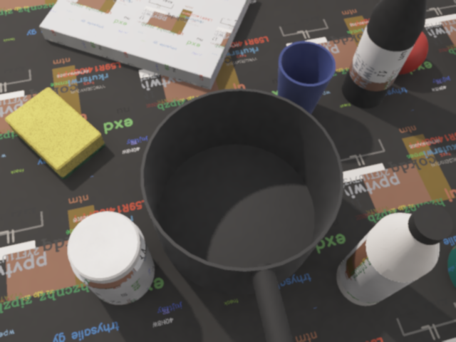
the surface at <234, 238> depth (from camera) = 539 mm
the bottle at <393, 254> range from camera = 390 mm
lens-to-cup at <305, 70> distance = 594 mm
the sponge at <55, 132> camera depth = 565 mm
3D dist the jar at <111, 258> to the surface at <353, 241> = 285 mm
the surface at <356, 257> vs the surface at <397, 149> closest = The surface at <356, 257>
